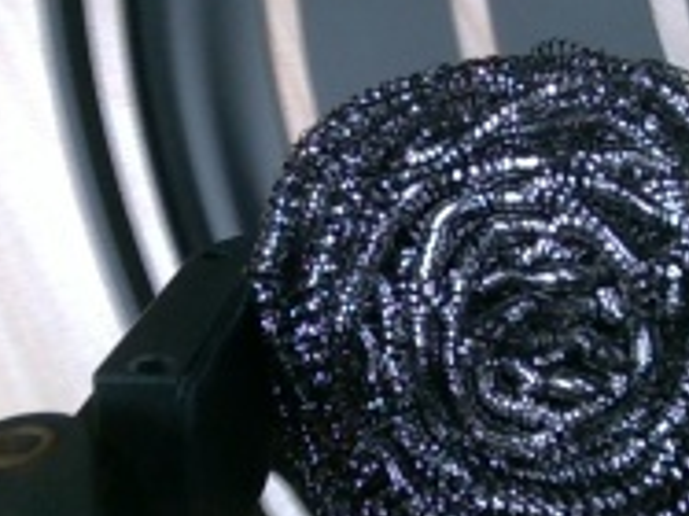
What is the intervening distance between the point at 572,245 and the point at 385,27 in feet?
0.381

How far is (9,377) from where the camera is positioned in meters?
0.190

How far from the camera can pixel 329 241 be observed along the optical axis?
0.070 meters

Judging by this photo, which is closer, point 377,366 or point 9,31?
point 377,366

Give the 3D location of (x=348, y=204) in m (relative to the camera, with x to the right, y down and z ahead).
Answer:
(0.001, -0.005, 0.070)

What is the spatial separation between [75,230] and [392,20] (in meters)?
0.085

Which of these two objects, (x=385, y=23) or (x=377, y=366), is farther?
(x=385, y=23)

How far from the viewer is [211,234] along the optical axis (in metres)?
0.177

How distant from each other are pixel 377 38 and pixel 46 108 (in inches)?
3.04

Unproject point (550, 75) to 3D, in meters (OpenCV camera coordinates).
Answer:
(0.018, -0.016, 0.066)

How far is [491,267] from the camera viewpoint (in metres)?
0.065

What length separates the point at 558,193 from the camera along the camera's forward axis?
0.063m

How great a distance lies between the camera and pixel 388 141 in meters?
0.069

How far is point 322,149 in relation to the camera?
0.239ft

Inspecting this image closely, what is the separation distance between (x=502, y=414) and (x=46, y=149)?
15.0 centimetres

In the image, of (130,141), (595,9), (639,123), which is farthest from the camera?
(130,141)

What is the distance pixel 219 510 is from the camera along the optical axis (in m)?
0.072
